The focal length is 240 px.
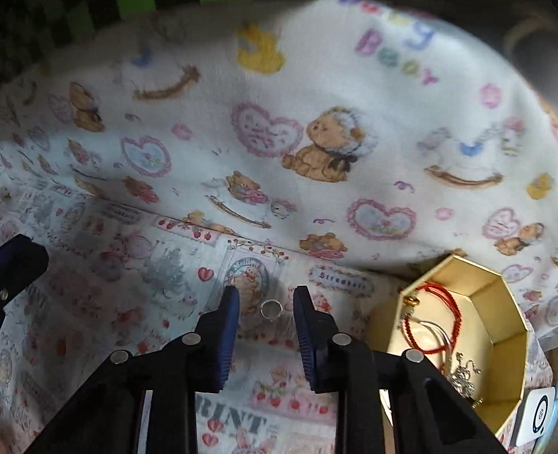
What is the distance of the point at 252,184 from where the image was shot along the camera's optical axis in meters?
0.12

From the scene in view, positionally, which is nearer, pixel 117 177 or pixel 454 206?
pixel 454 206

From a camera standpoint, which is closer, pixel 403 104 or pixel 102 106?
pixel 403 104

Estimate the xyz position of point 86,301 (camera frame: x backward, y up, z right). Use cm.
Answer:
(-12.5, -5.2, -13.4)

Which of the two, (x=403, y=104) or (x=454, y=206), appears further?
(x=454, y=206)

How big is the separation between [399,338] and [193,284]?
0.445 feet

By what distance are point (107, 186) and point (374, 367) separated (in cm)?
20.8

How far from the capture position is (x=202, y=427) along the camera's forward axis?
0.313ft

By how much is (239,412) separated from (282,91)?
0.499 feet

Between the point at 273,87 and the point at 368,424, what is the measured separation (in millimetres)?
104

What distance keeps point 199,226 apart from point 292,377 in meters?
0.12

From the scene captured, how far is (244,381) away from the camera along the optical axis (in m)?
0.11

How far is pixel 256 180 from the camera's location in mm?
117

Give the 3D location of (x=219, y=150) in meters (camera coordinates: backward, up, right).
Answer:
(-0.106, 0.035, -0.027)

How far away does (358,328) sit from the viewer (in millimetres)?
135

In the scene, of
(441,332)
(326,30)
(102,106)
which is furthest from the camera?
(441,332)

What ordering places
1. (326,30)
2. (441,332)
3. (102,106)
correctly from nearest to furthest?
(326,30) → (102,106) → (441,332)

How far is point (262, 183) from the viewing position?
118mm

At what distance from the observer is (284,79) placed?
2.77 inches

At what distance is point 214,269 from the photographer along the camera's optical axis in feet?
0.50

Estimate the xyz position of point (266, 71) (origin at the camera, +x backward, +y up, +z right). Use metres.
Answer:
(-0.069, 0.052, -0.004)

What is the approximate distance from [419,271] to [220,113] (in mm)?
150

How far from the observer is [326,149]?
0.09 metres
